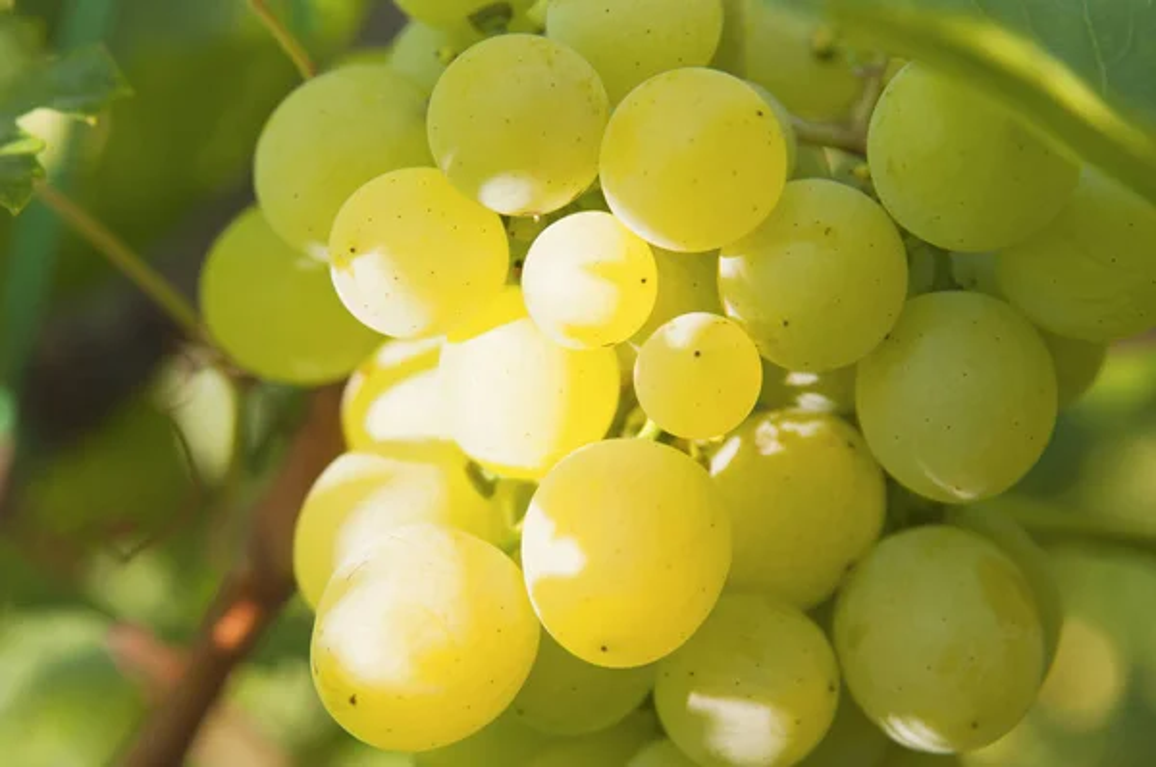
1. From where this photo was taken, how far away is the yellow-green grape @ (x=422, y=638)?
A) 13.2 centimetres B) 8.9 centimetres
A
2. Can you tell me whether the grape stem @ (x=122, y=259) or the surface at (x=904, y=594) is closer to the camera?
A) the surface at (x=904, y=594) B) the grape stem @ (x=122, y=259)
A
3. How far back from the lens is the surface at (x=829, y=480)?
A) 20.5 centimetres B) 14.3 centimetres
B
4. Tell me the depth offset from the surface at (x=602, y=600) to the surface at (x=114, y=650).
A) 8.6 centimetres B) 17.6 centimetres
A
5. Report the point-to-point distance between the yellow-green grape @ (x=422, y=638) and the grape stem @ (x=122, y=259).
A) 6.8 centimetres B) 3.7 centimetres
A
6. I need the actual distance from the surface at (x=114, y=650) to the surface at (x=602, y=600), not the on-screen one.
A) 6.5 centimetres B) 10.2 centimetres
B
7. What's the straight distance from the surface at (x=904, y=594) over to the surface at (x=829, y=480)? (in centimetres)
1.0 centimetres
